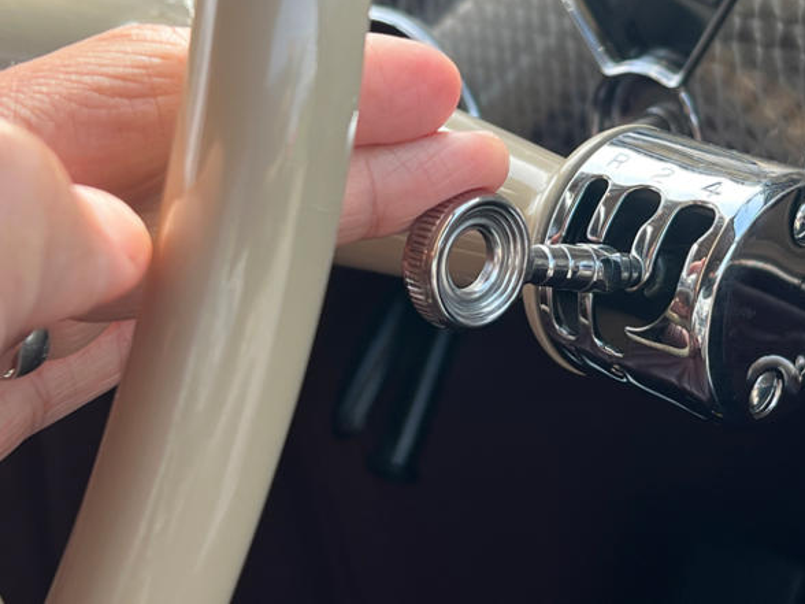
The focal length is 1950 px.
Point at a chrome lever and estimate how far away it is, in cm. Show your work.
Position in the image: (499, 262)
Endpoints: (403, 259), (641, 267)
Size in the image = sqrt((641 - 403)^2 + (267 - 259)^2) = 238 px
Real size ≈ 4.2 cm
Depth = focal length * real size / size in the image = 1950 * 4.2 / 238 = 34.4 cm
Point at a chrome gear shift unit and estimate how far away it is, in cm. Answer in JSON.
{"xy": [663, 270], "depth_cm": 38.4}
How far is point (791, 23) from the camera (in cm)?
49.6
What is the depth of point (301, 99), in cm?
27.8
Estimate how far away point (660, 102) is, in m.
0.539
